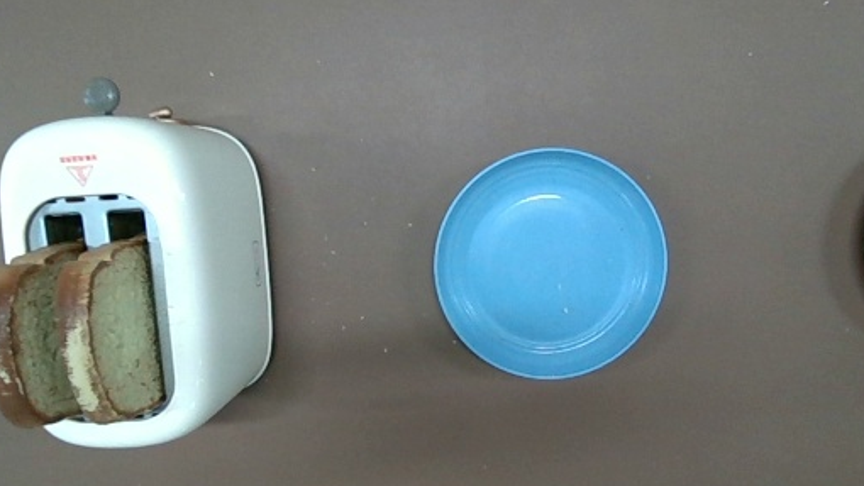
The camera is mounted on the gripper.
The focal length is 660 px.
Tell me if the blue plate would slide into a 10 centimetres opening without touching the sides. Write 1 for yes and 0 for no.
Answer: 0
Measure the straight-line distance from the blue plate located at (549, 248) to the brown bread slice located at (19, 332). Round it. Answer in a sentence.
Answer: Going straight from the blue plate located at (549, 248) to the brown bread slice located at (19, 332) covers 39 centimetres.
